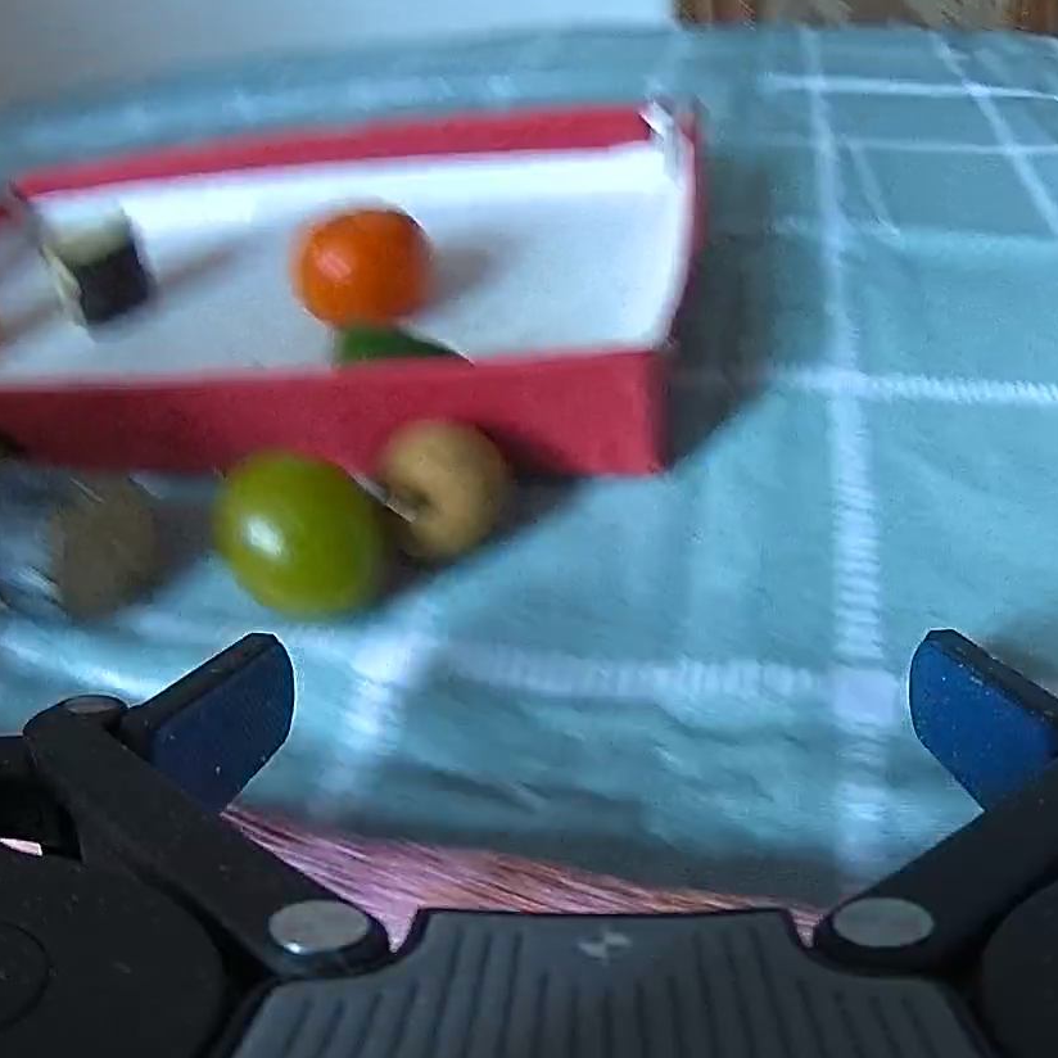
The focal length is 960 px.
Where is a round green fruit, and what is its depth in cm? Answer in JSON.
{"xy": [294, 529], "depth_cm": 17.6}
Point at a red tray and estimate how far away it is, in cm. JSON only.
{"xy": [559, 221], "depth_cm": 34.8}
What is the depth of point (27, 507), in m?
0.18
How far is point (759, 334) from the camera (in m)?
0.28
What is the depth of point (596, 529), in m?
0.21
